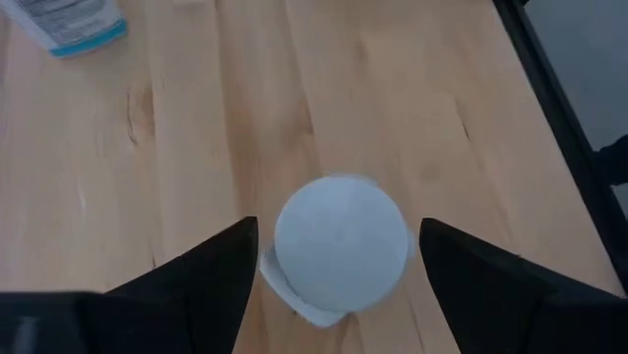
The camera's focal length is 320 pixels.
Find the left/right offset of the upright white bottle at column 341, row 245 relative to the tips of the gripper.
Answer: 0.1 inches left or so.
